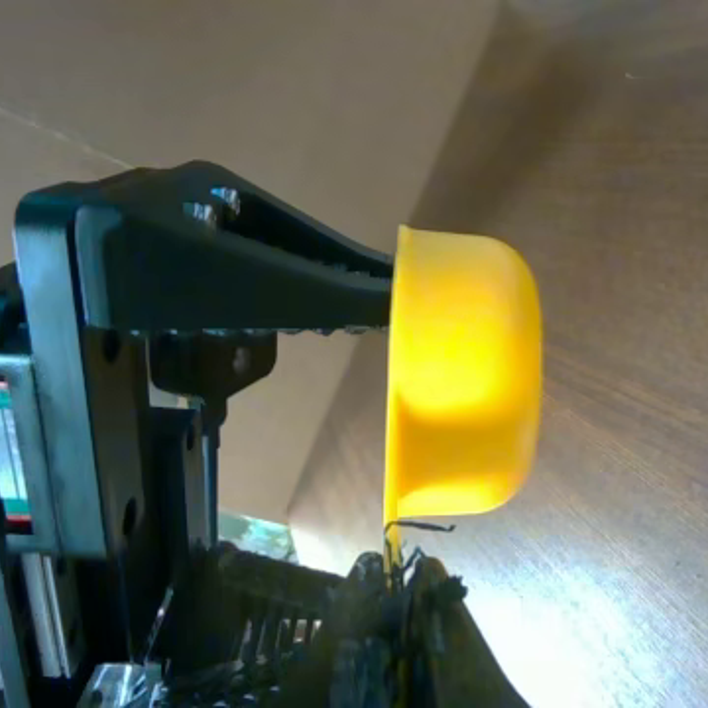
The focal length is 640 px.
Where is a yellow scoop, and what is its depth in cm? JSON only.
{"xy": [463, 364], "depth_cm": 9.8}
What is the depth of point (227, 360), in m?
0.216
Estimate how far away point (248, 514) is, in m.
0.957
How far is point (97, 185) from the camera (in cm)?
10.8
